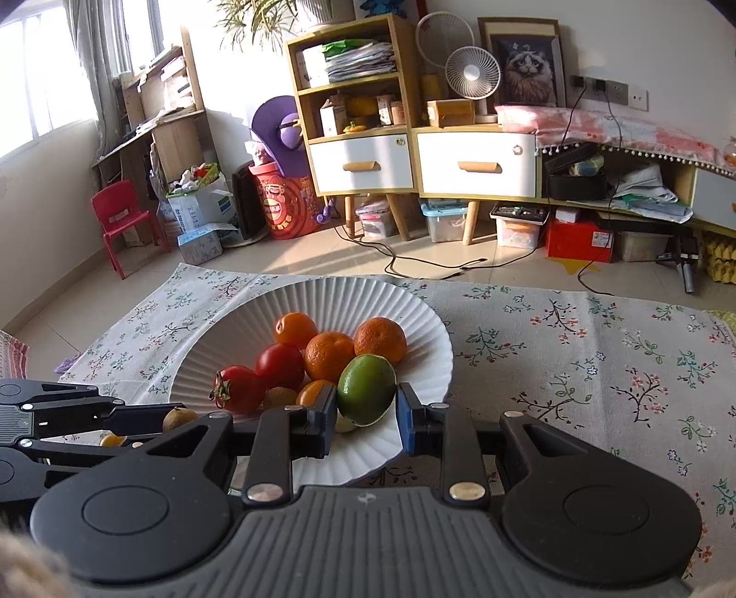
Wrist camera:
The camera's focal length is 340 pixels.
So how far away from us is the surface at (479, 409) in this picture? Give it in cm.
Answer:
about 21.7 cm
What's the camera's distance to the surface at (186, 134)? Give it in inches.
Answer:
about 57.2 in
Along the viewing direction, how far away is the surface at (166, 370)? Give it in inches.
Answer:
about 11.8 in
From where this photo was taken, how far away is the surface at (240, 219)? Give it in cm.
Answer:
about 131.4 cm
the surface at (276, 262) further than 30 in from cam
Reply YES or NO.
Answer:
YES
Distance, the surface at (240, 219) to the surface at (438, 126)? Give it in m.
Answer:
about 0.865 m
